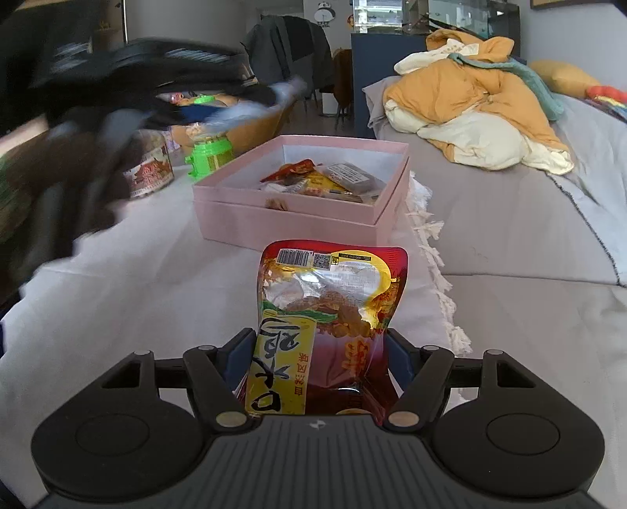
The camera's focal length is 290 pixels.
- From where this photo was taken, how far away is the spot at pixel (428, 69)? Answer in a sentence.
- The distance from the camera to the spot at pixel (428, 69) is 827 millimetres.
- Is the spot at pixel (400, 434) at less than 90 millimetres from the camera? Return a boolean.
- true
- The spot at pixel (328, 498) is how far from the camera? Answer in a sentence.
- The estimated depth of the spot at pixel (328, 498) from the camera is 35 millimetres.
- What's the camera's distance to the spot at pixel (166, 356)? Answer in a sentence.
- The camera sees the spot at pixel (166, 356) at a depth of 195 millimetres.
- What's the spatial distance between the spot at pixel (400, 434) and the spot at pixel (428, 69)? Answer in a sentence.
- The spot at pixel (400, 434) and the spot at pixel (428, 69) sit about 1134 millimetres from each other.
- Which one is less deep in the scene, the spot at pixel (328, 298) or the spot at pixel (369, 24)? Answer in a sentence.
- Between the spot at pixel (328, 298) and the spot at pixel (369, 24), the lens is nearest to the spot at pixel (328, 298).
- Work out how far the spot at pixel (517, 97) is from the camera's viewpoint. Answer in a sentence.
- The spot at pixel (517, 97) has a depth from the camera of 626 millimetres.
